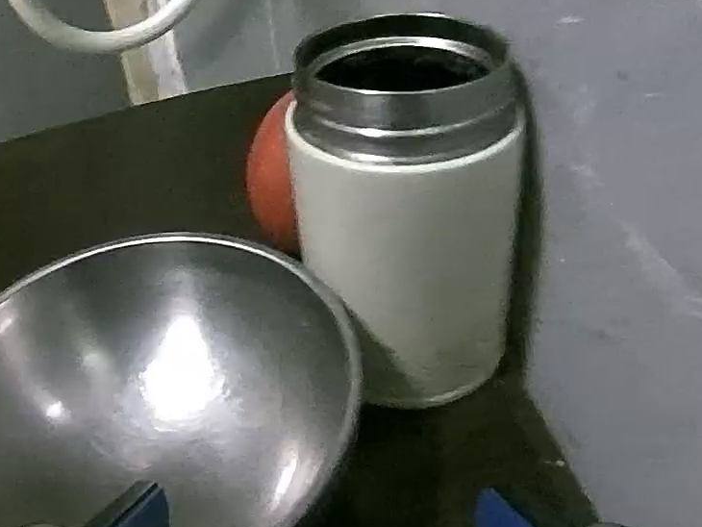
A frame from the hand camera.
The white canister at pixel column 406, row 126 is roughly 60 millimetres across.
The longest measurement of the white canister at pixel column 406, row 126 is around 119 millimetres.
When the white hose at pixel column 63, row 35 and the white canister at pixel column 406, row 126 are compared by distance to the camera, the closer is the white canister.
